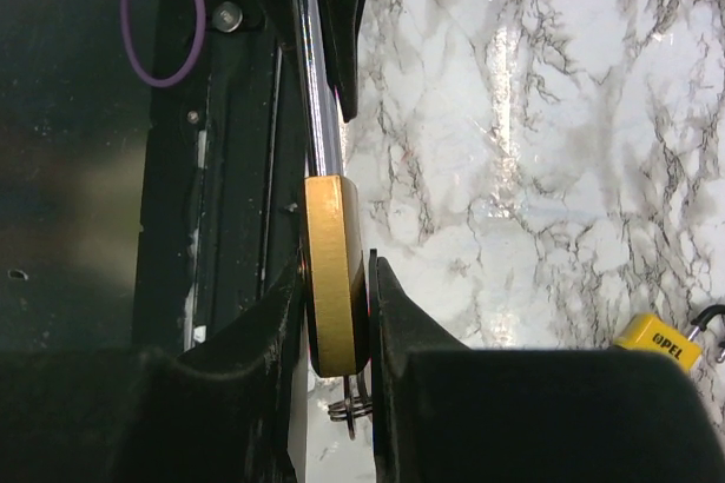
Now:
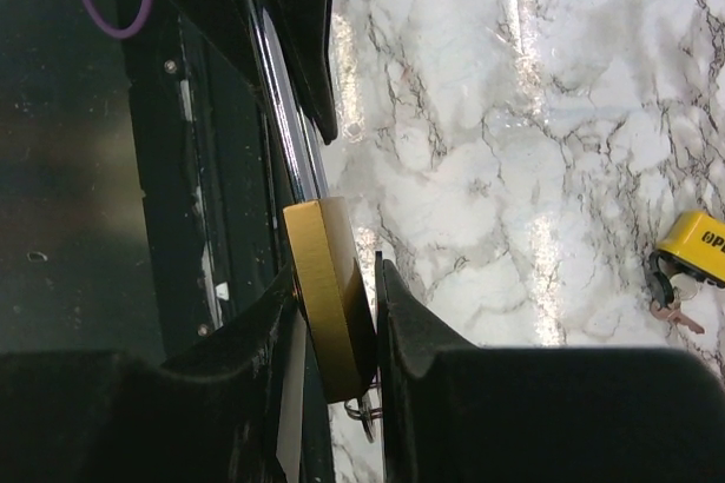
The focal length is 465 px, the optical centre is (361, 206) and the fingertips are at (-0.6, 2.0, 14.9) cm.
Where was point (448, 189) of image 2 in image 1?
[431, 264]
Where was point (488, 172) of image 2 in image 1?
[469, 254]
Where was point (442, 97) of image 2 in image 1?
[436, 181]
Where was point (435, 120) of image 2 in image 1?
[427, 201]
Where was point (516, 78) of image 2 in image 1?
[502, 175]
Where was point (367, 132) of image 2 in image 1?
[363, 203]
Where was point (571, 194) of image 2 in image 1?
[540, 285]
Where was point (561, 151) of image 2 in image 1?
[535, 244]
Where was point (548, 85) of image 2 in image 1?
[529, 185]
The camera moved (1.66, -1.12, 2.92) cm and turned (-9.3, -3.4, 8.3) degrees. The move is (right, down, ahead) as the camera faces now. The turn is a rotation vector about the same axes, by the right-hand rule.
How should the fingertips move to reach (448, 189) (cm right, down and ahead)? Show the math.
Match in image 1: (431, 264)
Lens distortion: small
With the camera's turn undone = (431, 264) rotated by (9.3, 3.4, -8.3) degrees = (461, 176)
Shift in x = 461 - 448 = 13 px
Pixels from centre = 461 - 361 = 100 px
Depth = (focal length × move right - pixels from centre × move ahead) / shift = (465 × 1.66 - 100 × 2.92) / 13 = (771.9 - 292) / 13 = 479.9 / 13 = 36.9 cm
Right of the camera = (x - centre x) × depth / focal length = (448 - 361) × 36.9 / 465 = 6.9 cm
Down from the camera = (y - centre y) × depth / focal length = (189 - 206) × 36.9 / 465 = -1.3 cm
Offset = (right, down, depth) - fingertips = (6.9, -1.3, 36.9) - (-0.6, 2.0, 14.9) = (7.5, -3.3, 22.0) cm
Between the fingers? no
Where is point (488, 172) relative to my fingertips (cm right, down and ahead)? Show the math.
Match in image 1: (469, 254)
Lens distortion: small, but the parallax is too slight for a reliable depth
Estimated depth ≈ 35.5 cm
Right of the camera = (x - centre x) × depth / focal length = (488 - 361) × 35.5 / 465 = 9.7 cm
Down from the camera = (y - centre y) × depth / focal length = (172 - 206) × 35.5 / 465 = -2.6 cm
Offset = (right, down, depth) - fingertips = (9.7, -2.6, 35.5) - (-0.6, 2.0, 14.9) = (10.3, -4.6, 20.6) cm
Between the fingers? no
